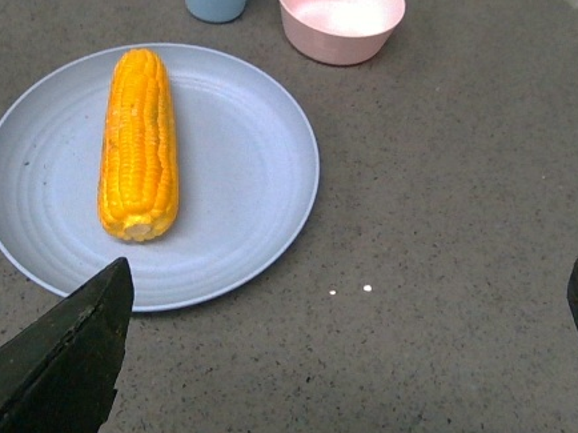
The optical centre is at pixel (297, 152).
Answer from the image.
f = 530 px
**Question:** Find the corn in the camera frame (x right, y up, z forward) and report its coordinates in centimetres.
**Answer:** [-9.7, -1.7, 32.4]

